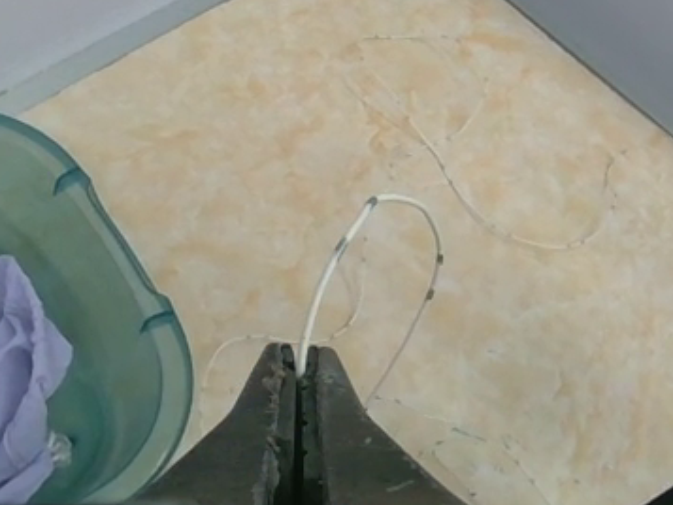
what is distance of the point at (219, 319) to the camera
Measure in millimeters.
Roughly 526 millimeters.
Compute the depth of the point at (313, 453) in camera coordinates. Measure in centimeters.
Roughly 9.7 centimeters.
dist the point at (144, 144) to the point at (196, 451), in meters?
Roughly 0.506 meters.
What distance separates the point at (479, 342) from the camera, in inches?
Roughly 22.7 inches.
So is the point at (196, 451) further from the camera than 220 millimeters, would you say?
No.
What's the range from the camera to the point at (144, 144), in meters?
Roughly 0.578 meters.
